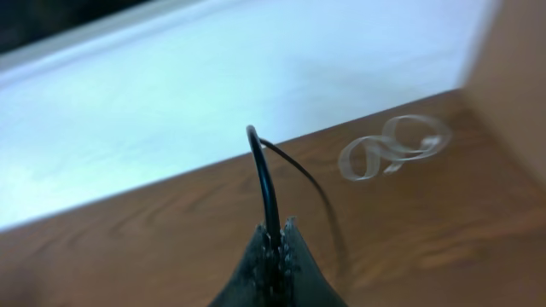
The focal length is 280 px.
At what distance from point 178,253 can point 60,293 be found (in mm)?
282

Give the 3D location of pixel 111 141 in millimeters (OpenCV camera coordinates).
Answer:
(-333, -22, 576)

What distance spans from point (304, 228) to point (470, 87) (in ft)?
1.643

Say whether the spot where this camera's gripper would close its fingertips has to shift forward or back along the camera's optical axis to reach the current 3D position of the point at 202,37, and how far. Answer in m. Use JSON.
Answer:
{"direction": "forward", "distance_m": 0.347}

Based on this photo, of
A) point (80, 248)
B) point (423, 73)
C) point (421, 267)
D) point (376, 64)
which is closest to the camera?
point (421, 267)

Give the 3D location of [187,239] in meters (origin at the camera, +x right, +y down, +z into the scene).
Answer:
(-0.183, 0.191, 0.608)

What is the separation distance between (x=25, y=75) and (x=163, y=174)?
338mm

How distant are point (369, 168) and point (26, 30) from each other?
0.675 meters

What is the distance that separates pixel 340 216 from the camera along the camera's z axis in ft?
1.836

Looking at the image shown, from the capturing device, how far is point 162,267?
58.5 cm

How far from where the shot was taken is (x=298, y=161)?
65.2 cm

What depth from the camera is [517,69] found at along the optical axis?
0.502m

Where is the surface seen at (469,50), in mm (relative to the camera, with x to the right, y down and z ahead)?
(416, -212, 573)

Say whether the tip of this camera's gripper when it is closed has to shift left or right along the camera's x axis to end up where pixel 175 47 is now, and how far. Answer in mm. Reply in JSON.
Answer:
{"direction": "left", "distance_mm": 154}

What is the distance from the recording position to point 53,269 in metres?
0.641

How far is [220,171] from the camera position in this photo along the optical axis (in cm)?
68.9

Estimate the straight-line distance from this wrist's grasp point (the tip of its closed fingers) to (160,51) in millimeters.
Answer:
440

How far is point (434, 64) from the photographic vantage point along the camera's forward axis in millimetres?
584

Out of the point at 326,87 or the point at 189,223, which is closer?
the point at 326,87

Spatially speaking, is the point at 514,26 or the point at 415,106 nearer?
the point at 514,26

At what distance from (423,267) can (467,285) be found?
0.218 feet

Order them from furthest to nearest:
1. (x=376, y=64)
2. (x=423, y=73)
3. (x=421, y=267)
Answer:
(x=423, y=73) → (x=376, y=64) → (x=421, y=267)

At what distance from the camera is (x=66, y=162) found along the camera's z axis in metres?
0.597

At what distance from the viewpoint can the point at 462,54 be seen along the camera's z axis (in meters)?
0.576

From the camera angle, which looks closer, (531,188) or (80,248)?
(531,188)

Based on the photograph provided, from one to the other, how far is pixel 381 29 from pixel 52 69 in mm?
556

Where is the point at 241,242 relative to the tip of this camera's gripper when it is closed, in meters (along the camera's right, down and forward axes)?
(-0.059, 0.153, 0.481)
